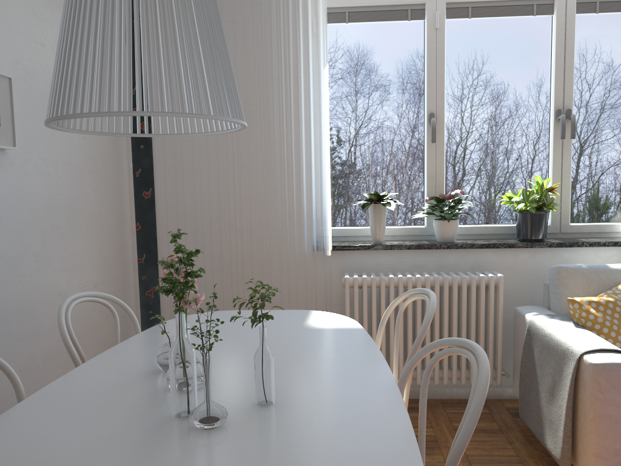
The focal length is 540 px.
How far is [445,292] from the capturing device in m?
2.95

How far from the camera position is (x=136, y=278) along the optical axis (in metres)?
3.27

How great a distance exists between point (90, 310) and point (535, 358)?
2.20 metres

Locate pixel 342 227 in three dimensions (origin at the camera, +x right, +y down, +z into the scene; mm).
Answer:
(201, -92, 3395)

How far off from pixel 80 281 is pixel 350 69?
1987 millimetres

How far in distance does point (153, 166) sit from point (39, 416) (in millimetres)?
2116

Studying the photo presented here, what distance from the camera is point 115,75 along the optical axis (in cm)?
90

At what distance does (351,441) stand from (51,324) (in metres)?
1.76

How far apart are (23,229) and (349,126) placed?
77.1 inches

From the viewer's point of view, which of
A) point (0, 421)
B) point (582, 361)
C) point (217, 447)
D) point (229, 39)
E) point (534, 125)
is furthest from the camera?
point (534, 125)

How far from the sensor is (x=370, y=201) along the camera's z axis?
10.4 feet

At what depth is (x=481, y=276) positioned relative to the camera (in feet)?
9.62

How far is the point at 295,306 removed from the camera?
3.17 meters

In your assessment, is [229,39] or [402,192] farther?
[402,192]

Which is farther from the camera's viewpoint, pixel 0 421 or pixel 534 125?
pixel 534 125

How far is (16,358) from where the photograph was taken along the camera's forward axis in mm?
2090

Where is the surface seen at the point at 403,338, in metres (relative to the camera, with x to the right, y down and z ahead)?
(0.56, 0.58, 3.22)

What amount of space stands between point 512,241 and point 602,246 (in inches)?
19.1

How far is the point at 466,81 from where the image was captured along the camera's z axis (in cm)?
329

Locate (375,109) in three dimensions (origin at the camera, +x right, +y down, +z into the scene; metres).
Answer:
(0.40, -0.82, 3.34)

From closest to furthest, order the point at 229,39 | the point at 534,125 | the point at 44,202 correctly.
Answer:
the point at 44,202
the point at 229,39
the point at 534,125

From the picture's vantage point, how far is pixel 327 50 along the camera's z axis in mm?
3007
